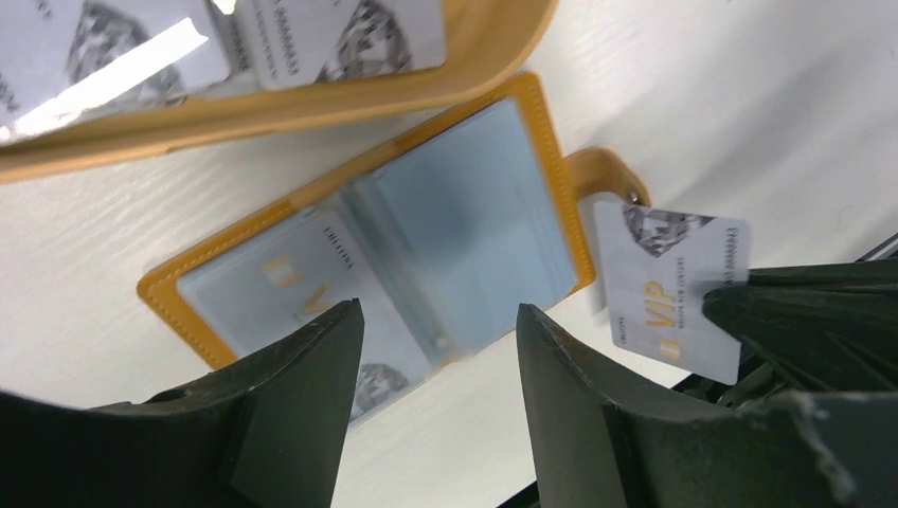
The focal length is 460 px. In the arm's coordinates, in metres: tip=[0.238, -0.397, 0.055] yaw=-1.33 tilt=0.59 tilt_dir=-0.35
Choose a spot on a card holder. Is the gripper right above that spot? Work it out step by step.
Card holder: pixel (431, 232)
Going straight down, the gripper lands at: (413, 269)
Error right in the image ≈ 0.008 m
Error up in the image ≈ 0.015 m
Image right, in the arm's axes = (cos(yaw), sin(yaw)) = (cos(-1.33), sin(-1.33)) = (0.238, -0.971)
Image up, in the arm's axes = (-sin(yaw), cos(yaw)) = (0.971, 0.238)
Move = error right * image right + error up * image up = 0.008 * (0.238, -0.971) + 0.015 * (0.971, 0.238) = (0.016, -0.004) m
Goal = tip + move = (0.238, -0.397) + (0.016, -0.004) = (0.254, -0.401) m
Length of the move = sqrt(0.016^2 + (-0.004)^2) = 0.016 m
Lined up (within 0.02 m)? 0.016 < 0.02, so yes
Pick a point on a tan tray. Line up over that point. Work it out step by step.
Tan tray: pixel (494, 26)
Going straight down, the gripper lands at: (413, 269)
Error right in the image ≈ 0.027 m
Error up in the image ≈ 0.085 m
Image right, in the arm's axes = (cos(yaw), sin(yaw)) = (cos(-1.33), sin(-1.33)) = (0.238, -0.971)
Image up, in the arm's axes = (-sin(yaw), cos(yaw)) = (0.971, 0.238)
Move = error right * image right + error up * image up = 0.027 * (0.238, -0.971) + 0.085 * (0.971, 0.238) = (0.089, -0.006) m
Goal = tip + move = (0.238, -0.397) + (0.089, -0.006) = (0.327, -0.403) m
Length of the move = sqrt(0.089^2 + (-0.006)^2) = 0.089 m
Lined up before the move (within 0.02 m)? 0.089 >= 0.02, so no
